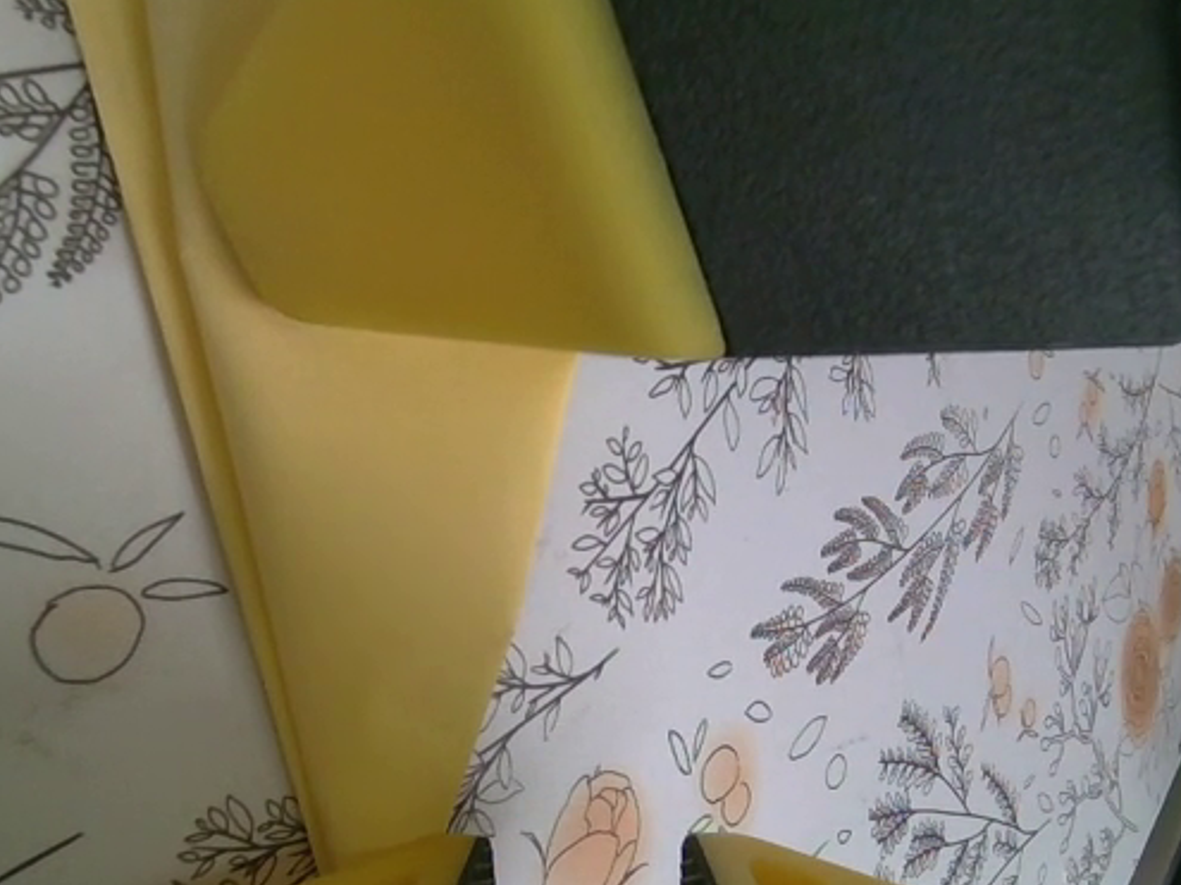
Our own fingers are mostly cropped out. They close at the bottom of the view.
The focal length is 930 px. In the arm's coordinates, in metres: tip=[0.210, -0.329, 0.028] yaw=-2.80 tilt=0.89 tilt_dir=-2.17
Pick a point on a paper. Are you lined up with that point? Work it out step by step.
Paper: pixel (385, 580)
Where the gripper would land if it went straight down: (497, 843)
Offset right in the picture ≈ -0.017 m
Offset up in the picture ≈ 0.030 m
Picture right, in the arm's axes = (cos(yaw), sin(yaw)) = (cos(-2.80), sin(-2.80)) = (-0.942, -0.335)
Picture up, in the arm's axes = (-sin(yaw), cos(yaw)) = (0.335, -0.942)
Move = offset right · picture right + offset up · picture up = -0.017 · (-0.942, -0.335) + 0.030 · (0.335, -0.942) = (0.026, -0.023) m
Goal = tip + move = (0.210, -0.329) + (0.026, -0.023) = (0.236, -0.352) m
Distance to move = √(0.026² + (-0.023)²) = 0.035 m
Lined up (within 0.02 m)? 0.035 ≥ 0.02, so no
